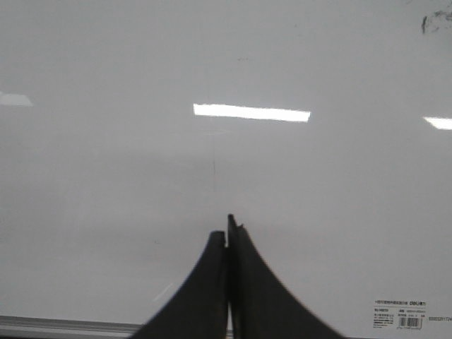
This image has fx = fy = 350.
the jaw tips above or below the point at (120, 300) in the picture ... Above
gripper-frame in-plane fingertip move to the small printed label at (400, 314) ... Right by 160 mm, down by 177 mm
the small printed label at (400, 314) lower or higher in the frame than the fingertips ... Lower
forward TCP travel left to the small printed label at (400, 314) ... 158 mm
